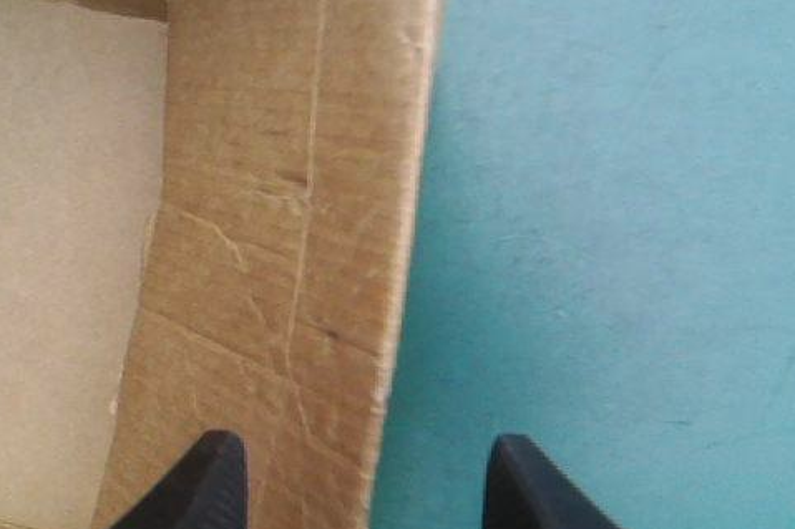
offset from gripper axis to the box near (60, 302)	95 mm to the left, then 27 mm down
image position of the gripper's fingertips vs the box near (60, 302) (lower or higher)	lower
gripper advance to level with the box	137 mm
